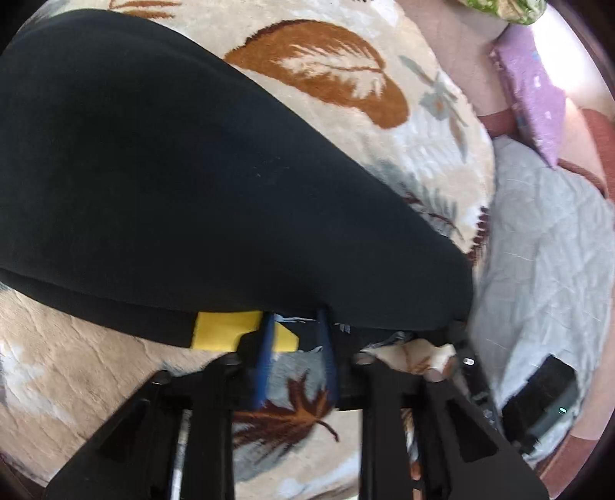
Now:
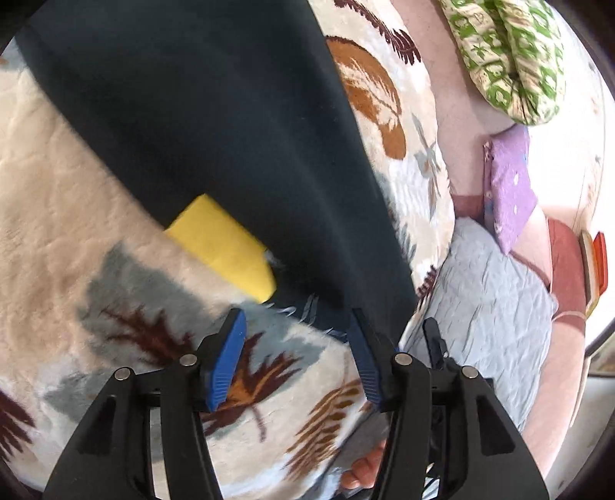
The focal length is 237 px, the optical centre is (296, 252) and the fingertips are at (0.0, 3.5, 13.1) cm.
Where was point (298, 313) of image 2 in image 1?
[332, 347]
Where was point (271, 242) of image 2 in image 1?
[274, 307]
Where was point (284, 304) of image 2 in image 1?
[313, 347]
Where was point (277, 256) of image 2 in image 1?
[287, 315]
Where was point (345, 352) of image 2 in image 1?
[402, 346]
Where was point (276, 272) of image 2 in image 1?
[292, 326]
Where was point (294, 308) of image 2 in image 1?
[324, 344]
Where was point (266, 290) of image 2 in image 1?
[290, 346]
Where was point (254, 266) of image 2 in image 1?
[270, 334]
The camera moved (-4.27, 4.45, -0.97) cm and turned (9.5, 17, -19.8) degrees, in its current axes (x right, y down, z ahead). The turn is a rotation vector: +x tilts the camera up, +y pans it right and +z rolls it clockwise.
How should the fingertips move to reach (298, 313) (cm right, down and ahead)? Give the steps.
In image 1: (332, 347)
Lens distortion: small
Corrected for the turn = (332, 347) rotated by (-9.5, -17, 19.8) degrees = (217, 393)
Parallax in x = 217 - 298 = -81 px
Pixels from centre = 217 - 296 = -79 px
Depth = (focal length * move right - pixels from centre * move ahead) / parallax = (237 * (-4.27) - (-79) * (-0.97)) / (-81) = (-1011.99 - 76.63) / (-81) = -1088.62 / (-81) = 13.4 cm
Right of the camera: about 0.2 cm
Down from the camera: about 3.6 cm
From the fingertips = (right, down, depth) - fingertips = (0.2, 3.6, 13.4) - (0.0, 3.5, 13.1) = (0.2, 0.1, 0.3) cm
Would closing now pinch that exact spot? yes
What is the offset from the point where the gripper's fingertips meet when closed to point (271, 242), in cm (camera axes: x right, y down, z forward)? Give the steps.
In image 1: (274, 307)
Lens distortion: small
Corrected for the turn = (274, 307) rotated by (-9.5, -17, 19.8) degrees = (169, 331)
Parallax in x = 169 - 271 = -102 px
Pixels from centre = 169 - 296 = -127 px
Depth = (focal length * move right - pixels from centre * move ahead) / parallax = (237 * (-4.27) - (-127) * (-0.97)) / (-102) = (-1011.99 - 123.19) / (-102) = -1135.18 / (-102) = 11.1 cm
Right of the camera = (x - centre x) * depth / focal length = (271 - 296) * 11.1 / 237 = -1.2 cm
Down from the camera = (y - centre y) * depth / focal length = (242 - 252) * 11.1 / 237 = -0.5 cm
From the fingertips = (right, down, depth) - fingertips = (-1.2, -0.5, 11.1) - (0.0, 3.5, 13.1) = (-1.2, -4.0, -2.0) cm
Would closing now pinch that exact spot? no
